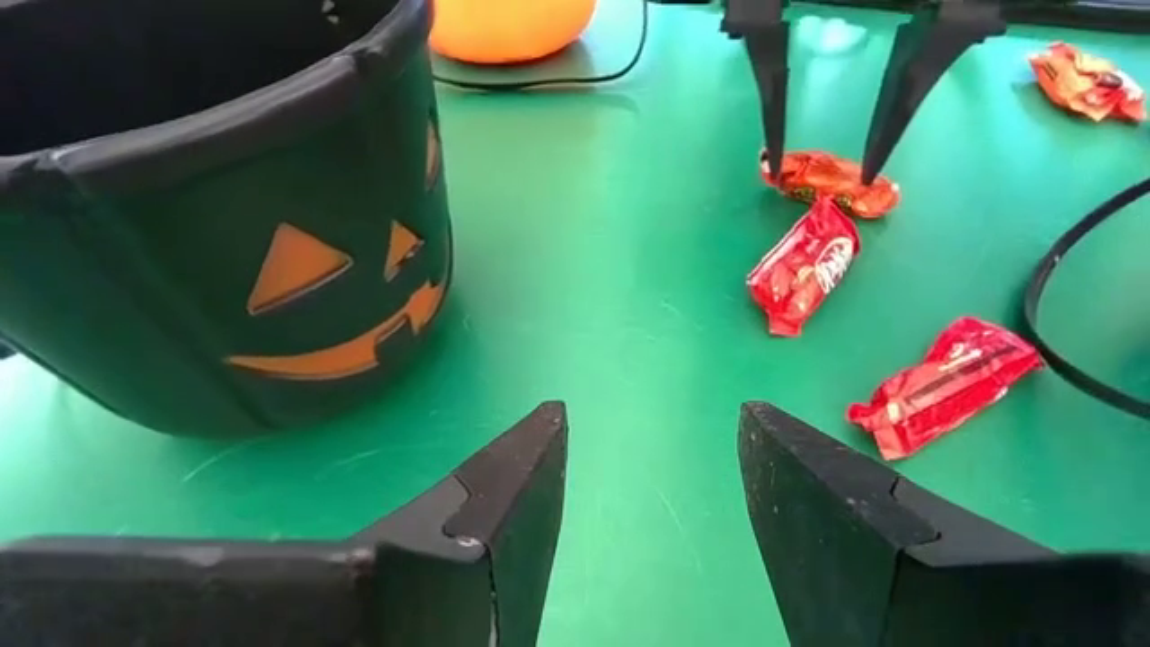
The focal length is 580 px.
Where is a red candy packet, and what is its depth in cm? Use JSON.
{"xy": [980, 358], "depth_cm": 22.5}
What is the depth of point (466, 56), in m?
0.422
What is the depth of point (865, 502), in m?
0.066
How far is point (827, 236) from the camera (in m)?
0.275
